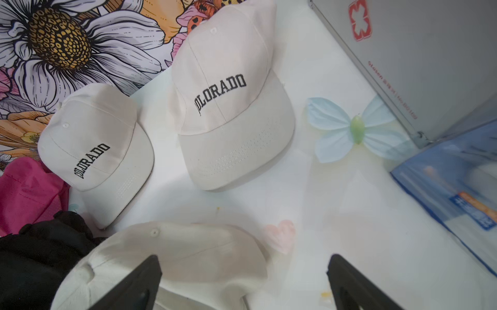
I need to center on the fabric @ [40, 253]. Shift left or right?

left

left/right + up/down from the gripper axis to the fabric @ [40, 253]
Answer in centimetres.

25.7 cm to the left / 10.5 cm down

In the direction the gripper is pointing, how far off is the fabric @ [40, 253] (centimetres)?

8.2 cm

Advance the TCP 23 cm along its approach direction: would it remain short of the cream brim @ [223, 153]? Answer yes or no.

no

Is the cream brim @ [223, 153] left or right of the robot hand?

left

